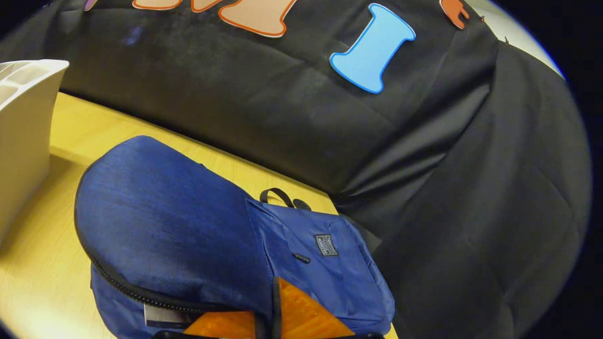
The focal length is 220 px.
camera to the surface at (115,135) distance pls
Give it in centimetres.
35.0 centimetres
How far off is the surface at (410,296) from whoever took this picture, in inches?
20.0 inches
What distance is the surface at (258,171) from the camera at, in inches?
23.1 inches
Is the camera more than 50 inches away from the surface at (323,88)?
no
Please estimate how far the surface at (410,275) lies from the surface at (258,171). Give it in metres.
0.603 metres
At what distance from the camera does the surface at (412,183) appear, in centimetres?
67.4 centimetres
